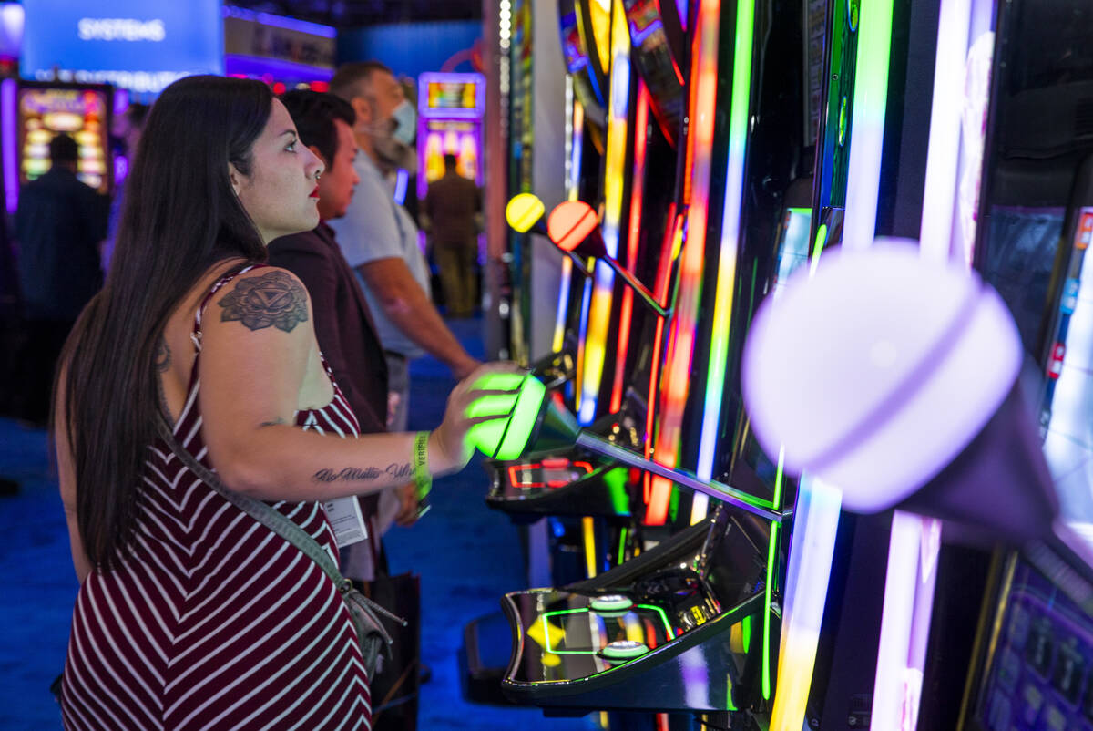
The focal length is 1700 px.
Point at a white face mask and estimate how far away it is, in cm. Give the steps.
Position in the image: (397, 139)
Endpoints: (394, 169), (403, 99)
Size in pixels = sqrt((403 - 394)^2 + (169 - 99)^2) = 71 px
Physical size ≈ 16.0 cm
Distance = focal length * physical size / size in pixels = 1700 * 16.0 / 71 = 383.1 cm
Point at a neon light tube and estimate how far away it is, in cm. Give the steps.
Position in the image: (633, 241)
Endpoints: (613, 413), (643, 81)
Size in pixels = sqrt((643 - 613)^2 + (413 - 81)^2) = 333 px
Physical size ≈ 65.2 cm
Distance = focal length * physical size / size in pixels = 1700 * 65.2 / 333 = 332.9 cm
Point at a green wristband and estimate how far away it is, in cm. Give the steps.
Position in the image: (421, 464)
Endpoints: (420, 431), (422, 498)
Size in pixels = sqrt((422 - 420)^2 + (498 - 431)^2) = 67 px
Physical size ≈ 8.9 cm
Distance = focal length * physical size / size in pixels = 1700 * 8.9 / 67 = 225.8 cm
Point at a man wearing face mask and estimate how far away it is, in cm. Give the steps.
Position in the image: (389, 232)
Endpoints: (362, 61), (405, 426)
Size in pixels = sqrt((405 - 362)^2 + (426 - 61)^2) = 368 px
Physical size ≈ 79.7 cm
Distance = focal length * physical size / size in pixels = 1700 * 79.7 / 368 = 368.2 cm
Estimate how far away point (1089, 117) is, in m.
1.883
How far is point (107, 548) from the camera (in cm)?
232.0
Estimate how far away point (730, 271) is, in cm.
256.5
